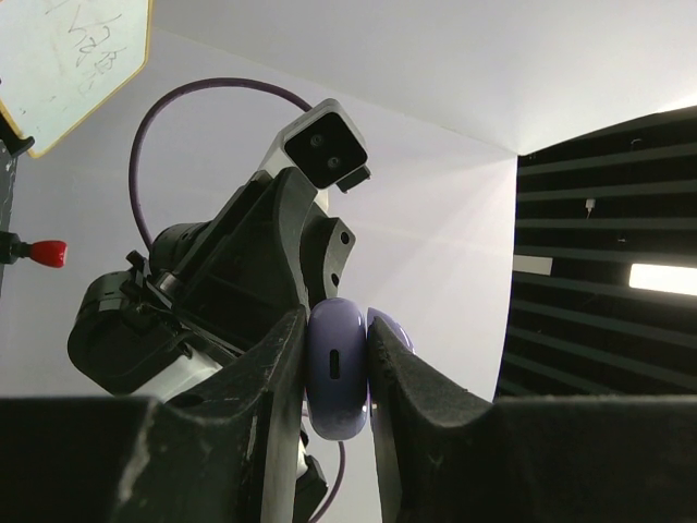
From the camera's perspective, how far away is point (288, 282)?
0.193 meters

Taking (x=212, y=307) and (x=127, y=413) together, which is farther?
(x=212, y=307)

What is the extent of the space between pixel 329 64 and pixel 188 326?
0.633 m

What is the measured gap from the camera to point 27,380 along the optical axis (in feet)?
2.056

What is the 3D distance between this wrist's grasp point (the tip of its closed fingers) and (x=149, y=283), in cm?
19.4

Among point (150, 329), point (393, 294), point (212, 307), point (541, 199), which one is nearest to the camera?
point (212, 307)

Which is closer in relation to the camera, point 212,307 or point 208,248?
point 212,307

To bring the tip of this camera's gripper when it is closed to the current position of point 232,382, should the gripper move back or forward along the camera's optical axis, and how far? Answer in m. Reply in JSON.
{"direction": "back", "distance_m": 0.066}

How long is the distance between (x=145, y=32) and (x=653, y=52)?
684 mm

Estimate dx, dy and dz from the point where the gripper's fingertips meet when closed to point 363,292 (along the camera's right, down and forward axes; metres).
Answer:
(0.046, 0.037, 0.688)

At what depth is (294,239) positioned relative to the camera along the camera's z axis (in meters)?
0.216

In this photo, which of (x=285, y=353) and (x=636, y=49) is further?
(x=636, y=49)

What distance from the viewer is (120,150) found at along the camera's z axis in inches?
25.97

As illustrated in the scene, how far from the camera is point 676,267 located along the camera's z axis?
1634 mm

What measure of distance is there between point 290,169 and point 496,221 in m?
0.820

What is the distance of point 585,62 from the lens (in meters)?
0.622

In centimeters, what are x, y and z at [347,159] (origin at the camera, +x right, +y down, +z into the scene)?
(0.5, -6.7, 27.4)

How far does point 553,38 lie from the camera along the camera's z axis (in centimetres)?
57.8

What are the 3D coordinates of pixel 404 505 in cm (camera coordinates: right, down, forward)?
(1.0, 3.9, 6.9)

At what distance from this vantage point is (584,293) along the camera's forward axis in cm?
198.1

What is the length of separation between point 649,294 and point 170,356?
196.9 cm

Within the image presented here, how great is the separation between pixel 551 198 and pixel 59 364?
2.268 metres

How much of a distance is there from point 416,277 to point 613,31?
51.0cm

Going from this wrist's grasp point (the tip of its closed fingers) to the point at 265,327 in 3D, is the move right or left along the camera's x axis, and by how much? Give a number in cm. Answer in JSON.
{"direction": "left", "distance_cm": 3.1}

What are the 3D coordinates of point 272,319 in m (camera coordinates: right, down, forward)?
(-0.030, 0.024, 0.186)

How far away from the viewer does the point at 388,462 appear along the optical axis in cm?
8.2

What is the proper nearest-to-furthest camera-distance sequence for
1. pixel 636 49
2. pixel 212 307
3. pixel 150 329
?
pixel 212 307
pixel 150 329
pixel 636 49
